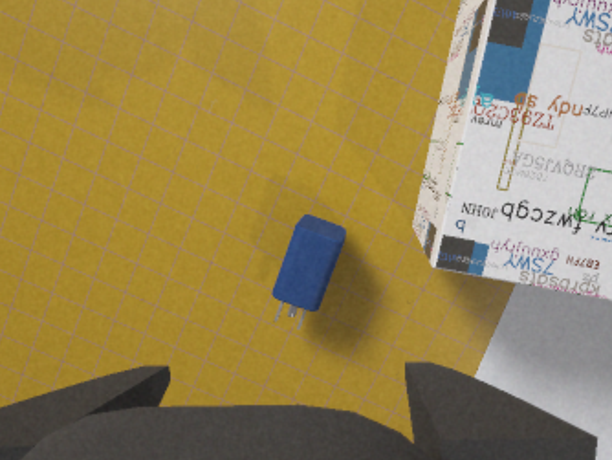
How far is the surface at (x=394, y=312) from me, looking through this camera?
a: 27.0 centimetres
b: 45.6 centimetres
a
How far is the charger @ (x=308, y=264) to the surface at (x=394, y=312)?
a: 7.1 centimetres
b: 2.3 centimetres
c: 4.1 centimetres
a
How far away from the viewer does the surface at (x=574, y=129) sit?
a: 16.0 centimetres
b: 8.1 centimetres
a
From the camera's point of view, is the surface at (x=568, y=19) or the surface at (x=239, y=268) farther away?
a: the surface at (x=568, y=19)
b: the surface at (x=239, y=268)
b
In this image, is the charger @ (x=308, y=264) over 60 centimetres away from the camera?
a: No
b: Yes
a
